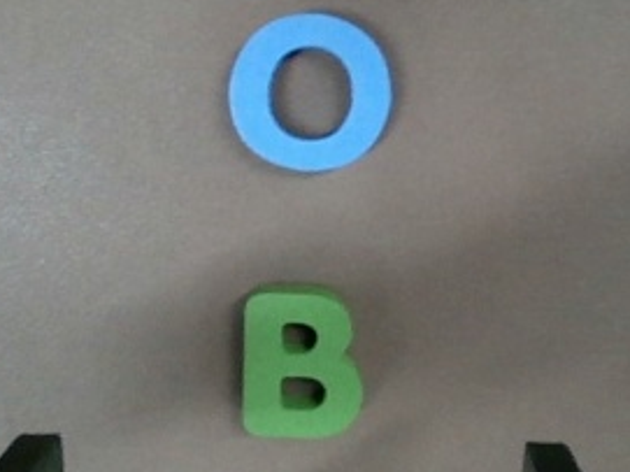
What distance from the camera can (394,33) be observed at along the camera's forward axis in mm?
187

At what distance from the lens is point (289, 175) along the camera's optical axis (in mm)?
193

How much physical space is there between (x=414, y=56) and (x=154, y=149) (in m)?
0.059

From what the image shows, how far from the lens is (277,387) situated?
0.195m

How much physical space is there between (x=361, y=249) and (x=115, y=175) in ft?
0.181

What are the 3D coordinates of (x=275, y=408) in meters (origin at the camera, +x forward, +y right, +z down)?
(0.196, -0.008, 0.036)

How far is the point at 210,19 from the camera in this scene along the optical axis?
187 millimetres

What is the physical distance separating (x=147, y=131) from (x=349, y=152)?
0.044m

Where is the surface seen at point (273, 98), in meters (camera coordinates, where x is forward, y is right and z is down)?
(0.187, -0.009, -0.029)

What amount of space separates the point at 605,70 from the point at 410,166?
4.6cm

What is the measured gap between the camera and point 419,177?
19.2 cm

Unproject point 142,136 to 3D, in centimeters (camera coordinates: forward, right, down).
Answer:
(19.2, -3.6, -2.1)

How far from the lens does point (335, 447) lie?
0.668 ft

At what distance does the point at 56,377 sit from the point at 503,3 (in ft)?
0.413

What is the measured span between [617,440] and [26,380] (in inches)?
5.15

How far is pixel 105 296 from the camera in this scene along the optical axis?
0.653 feet

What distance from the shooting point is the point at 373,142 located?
18.4 centimetres

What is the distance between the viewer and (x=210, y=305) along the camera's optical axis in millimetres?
199
